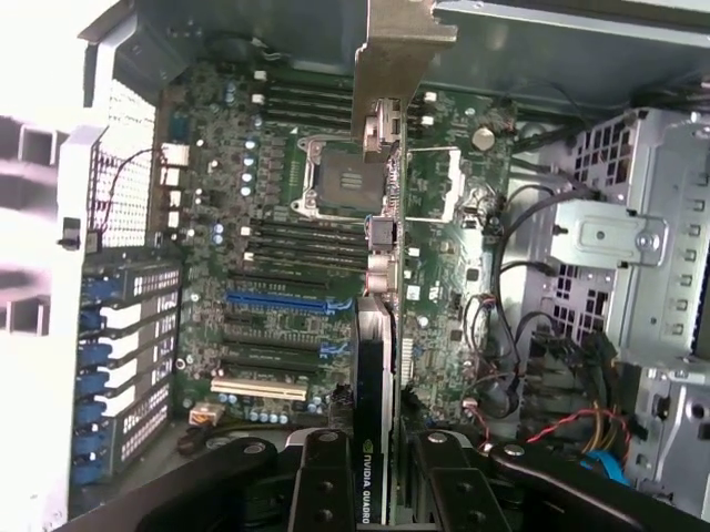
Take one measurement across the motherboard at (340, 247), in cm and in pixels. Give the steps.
Actual span: about 29.0 cm
Endpoints: (172, 239), (491, 256)
Apparent span = sqrt((491 - 172)^2 + (256 - 239)^2) = 319 px
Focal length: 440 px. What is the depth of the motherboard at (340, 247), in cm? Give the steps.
Depth = focal length * actual span / apparent span = 440 * 29.0 / 319 = 40.0 cm
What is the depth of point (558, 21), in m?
0.245
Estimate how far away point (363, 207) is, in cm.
39.5
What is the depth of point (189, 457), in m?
0.345
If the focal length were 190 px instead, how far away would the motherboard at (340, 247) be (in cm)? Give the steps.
Depth = focal length * actual span / apparent span = 190 * 29.0 / 319 = 17.3 cm
